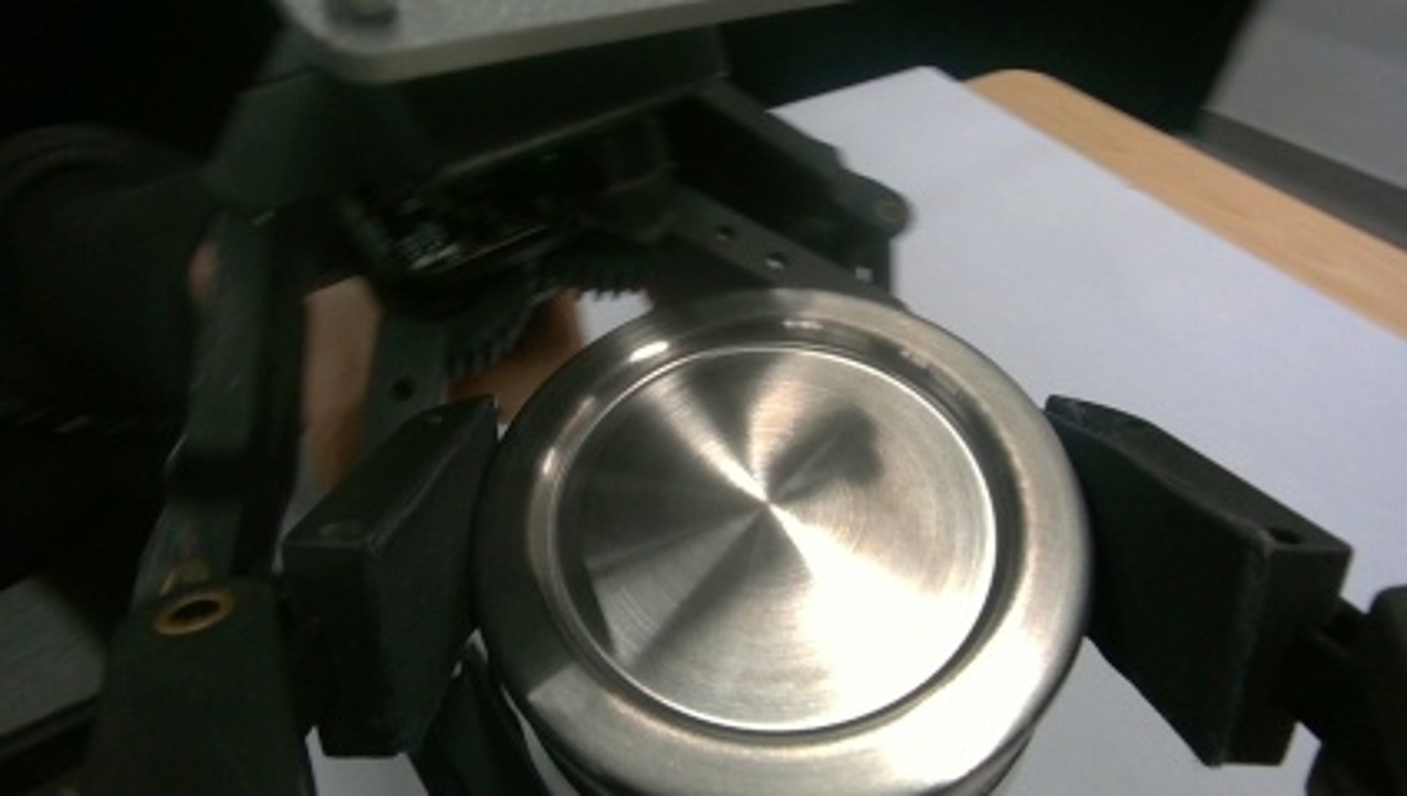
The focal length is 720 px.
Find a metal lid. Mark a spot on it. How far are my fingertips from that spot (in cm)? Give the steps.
Where the fingertips would meet: pixel (759, 439), depth: about 11.2 cm
Metal lid: pixel (784, 548), depth: about 7.8 cm
Ahead = object depth - fingertip depth = 7.8 - 11.2 = -3.4 cm
Right of the fingertips: about 0.0 cm
Down from the fingertips: about 1.0 cm
Total distance = sqrt(ahead^2 + right^2 + down^2) = sqrt((-3.4)^2 + 0.0^2 + 1.0^2) = 3.5 cm
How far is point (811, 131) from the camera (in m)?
0.492
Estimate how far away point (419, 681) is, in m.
0.070
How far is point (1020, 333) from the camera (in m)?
0.346
